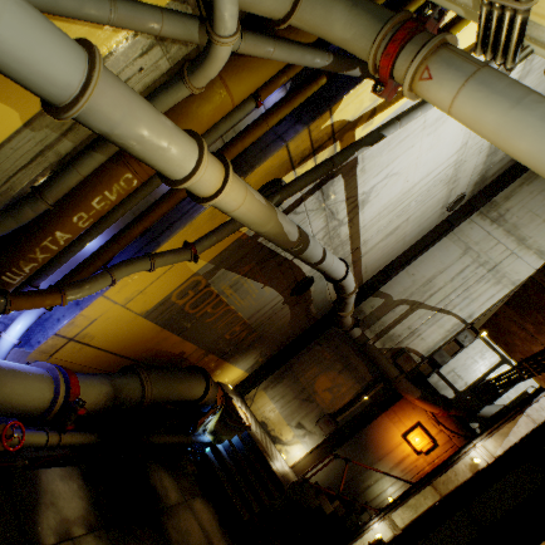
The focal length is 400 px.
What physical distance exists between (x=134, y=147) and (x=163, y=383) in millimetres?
5672

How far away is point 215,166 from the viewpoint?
4.55 m

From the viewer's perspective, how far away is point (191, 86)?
4.39 meters

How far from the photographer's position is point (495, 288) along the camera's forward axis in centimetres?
1463

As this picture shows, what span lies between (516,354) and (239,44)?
9.96 meters

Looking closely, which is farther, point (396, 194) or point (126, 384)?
point (396, 194)

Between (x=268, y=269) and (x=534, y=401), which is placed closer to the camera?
(x=268, y=269)

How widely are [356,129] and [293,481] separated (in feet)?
32.1

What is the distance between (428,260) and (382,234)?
362 cm

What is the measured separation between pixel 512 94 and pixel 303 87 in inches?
132

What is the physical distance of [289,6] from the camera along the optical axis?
425 cm

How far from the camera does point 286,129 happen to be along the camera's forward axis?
7.00 metres

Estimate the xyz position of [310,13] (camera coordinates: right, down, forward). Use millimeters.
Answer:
(376, -2700, 4404)

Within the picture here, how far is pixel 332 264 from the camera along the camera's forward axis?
8708 millimetres

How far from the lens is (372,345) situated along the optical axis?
14009 millimetres

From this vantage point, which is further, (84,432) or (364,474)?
(364,474)

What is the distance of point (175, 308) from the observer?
8.39 metres

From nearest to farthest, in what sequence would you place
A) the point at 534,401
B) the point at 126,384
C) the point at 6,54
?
the point at 6,54
the point at 126,384
the point at 534,401

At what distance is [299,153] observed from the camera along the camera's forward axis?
24.0ft

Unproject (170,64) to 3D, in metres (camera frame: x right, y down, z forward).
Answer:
(-1.19, -2.36, 4.62)

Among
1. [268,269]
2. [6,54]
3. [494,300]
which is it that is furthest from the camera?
[494,300]

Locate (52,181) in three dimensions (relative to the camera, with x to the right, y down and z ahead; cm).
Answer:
(-253, -103, 444)

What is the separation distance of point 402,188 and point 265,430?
934 centimetres
